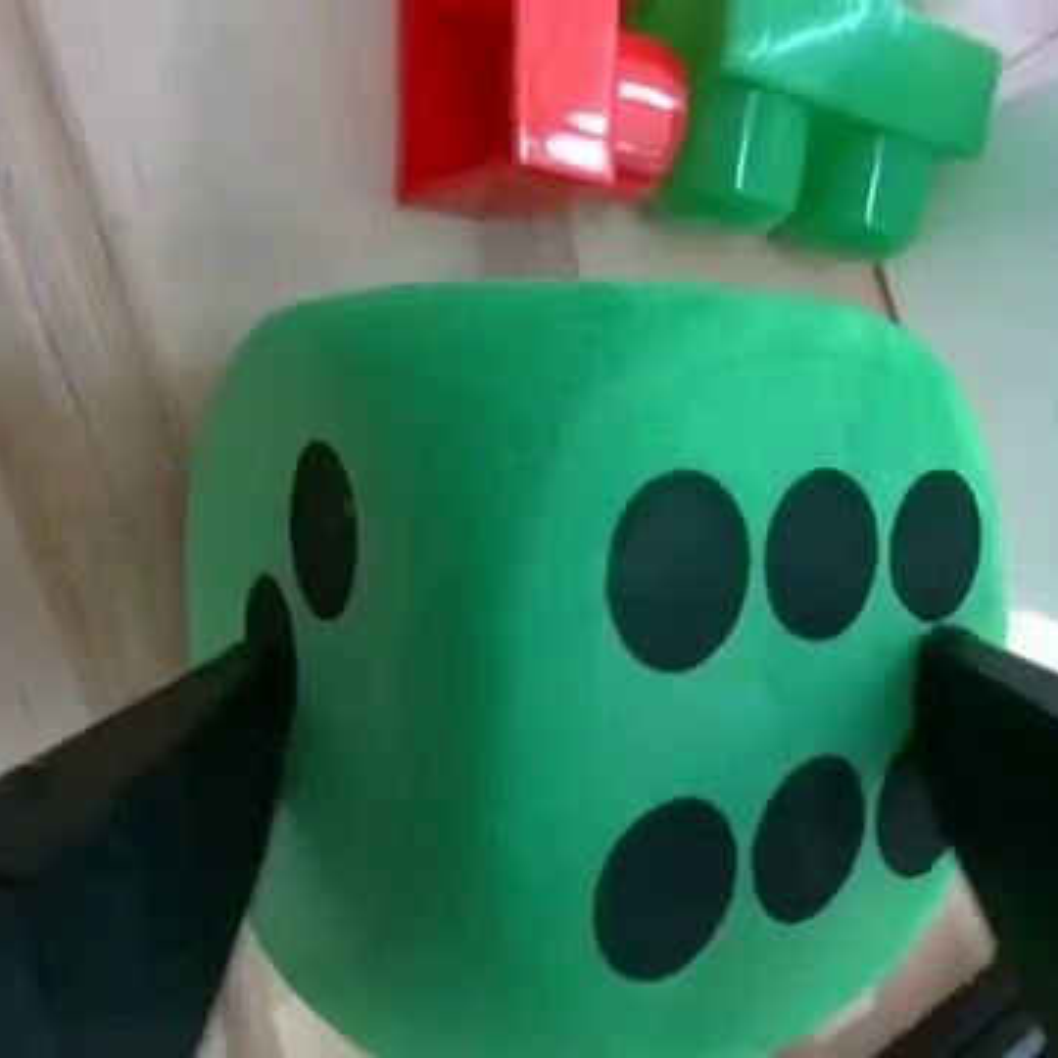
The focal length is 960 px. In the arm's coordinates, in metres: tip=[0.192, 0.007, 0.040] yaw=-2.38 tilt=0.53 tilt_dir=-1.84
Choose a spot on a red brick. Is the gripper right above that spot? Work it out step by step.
Red brick: pixel (533, 104)
Where the gripper would land: (620, 687)
Error right in the picture ≈ 0.003 m
Error up in the picture ≈ 0.072 m
Picture right, in the arm's axes = (cos(yaw), sin(yaw)) = (cos(-2.38), sin(-2.38)) = (-0.724, -0.690)
Picture up, in the arm's axes = (-sin(yaw), cos(yaw)) = (0.690, -0.724)
Move = error right · picture right + error up · picture up = 0.003 · (-0.724, -0.690) + 0.072 · (0.690, -0.724) = (0.048, -0.054) m
New position = tip + move = (0.192, 0.007) + (0.048, -0.054) = (0.240, -0.047) m
Length of the move = √(0.048² + (-0.054)²) = 0.072 m
Lined up (within 0.02 m)? 0.072 ≥ 0.02, so no
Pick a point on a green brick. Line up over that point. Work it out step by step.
Green brick: pixel (827, 104)
Where the gripper would land: (620, 687)
Error right in the picture ≈ 0.057 m
Error up in the picture ≈ 0.082 m
Picture right, in the arm's axes = (cos(yaw), sin(yaw)) = (cos(-2.38), sin(-2.38)) = (-0.724, -0.690)
Picture up, in the arm's axes = (-sin(yaw), cos(yaw)) = (0.690, -0.724)
Move = error right · picture right + error up · picture up = 0.057 · (-0.724, -0.690) + 0.082 · (0.690, -0.724) = (0.015, -0.099) m
New position = tip + move = (0.192, 0.007) + (0.015, -0.099) = (0.207, -0.092) m
Length of the move = √(0.015² + (-0.099)²) = 0.100 m
Lined up already (within 0.02 m)? 0.100 ≥ 0.02, so no
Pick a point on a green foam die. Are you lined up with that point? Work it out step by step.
Green foam die: pixel (592, 559)
Where the gripper would land: (620, 687)
Error right in the picture ≈ -0.018 m
Error up in the picture ≈ 0.019 m
Picture right, in the arm's axes = (cos(yaw), sin(yaw)) = (cos(-2.38), sin(-2.38)) = (-0.724, -0.690)
Picture up, in the arm's axes = (-sin(yaw), cos(yaw)) = (0.690, -0.724)
Move = error right · picture right + error up · picture up = -0.018 · (-0.724, -0.690) + 0.019 · (0.690, -0.724) = (0.026, -0.001) m
New position = tip + move = (0.192, 0.007) + (0.026, -0.001) = (0.218, 0.006) m
Length of the move = √(0.026² + (-0.001)²) = 0.026 m
Lined up (within 0.02 m)? 0.026 ≥ 0.02, so no
